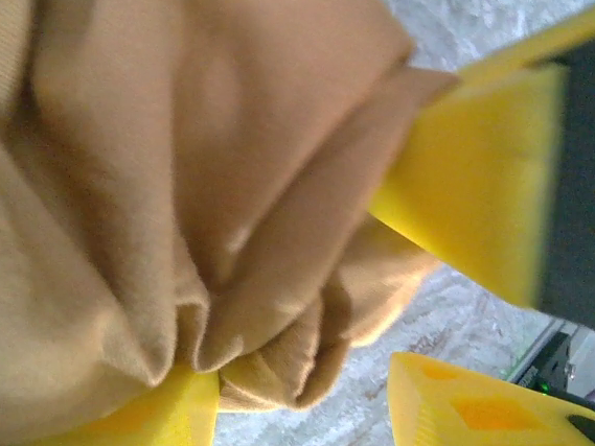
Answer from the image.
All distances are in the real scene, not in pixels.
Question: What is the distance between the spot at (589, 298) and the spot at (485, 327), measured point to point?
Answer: Close to 24 centimetres.

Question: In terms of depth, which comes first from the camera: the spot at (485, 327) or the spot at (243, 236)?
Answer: The spot at (243, 236) is in front.

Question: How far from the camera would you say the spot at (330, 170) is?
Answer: 7 centimetres.

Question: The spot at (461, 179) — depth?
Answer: It's 6 centimetres away.

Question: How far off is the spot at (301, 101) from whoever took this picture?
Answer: Somewhere near 7 centimetres.

